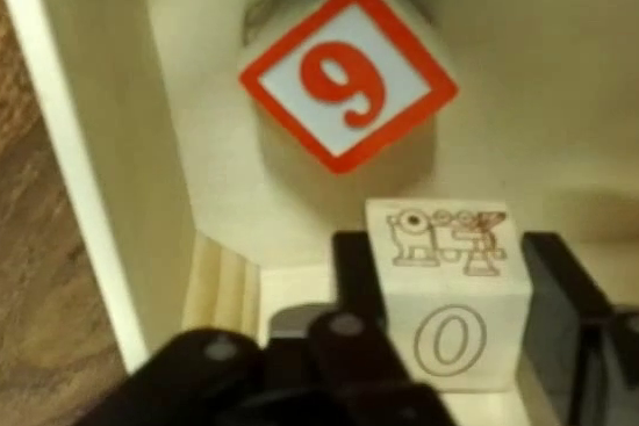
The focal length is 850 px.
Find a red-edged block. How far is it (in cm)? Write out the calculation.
Position in the image: (352, 84)
Edges: (288, 131), (412, 30)
Size in the image = sqrt((412 - 288)**2 + (131 - 30)**2) = 160 px
Physical size ~ 3.0 cm
Depth = focal length * physical size / size in the image = 850 * 3.0 / 160 = 15.9 cm
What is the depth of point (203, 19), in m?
0.180
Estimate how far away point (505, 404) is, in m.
0.169
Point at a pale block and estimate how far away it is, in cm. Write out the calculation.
Position in the image: (445, 243)
Edges: (449, 200), (449, 390)
Size in the image = 390 - 200 = 190 px
Physical size ~ 3.8 cm
Depth = focal length * physical size / size in the image = 850 * 3.8 / 190 = 17.0 cm
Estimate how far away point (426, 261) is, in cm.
16.0
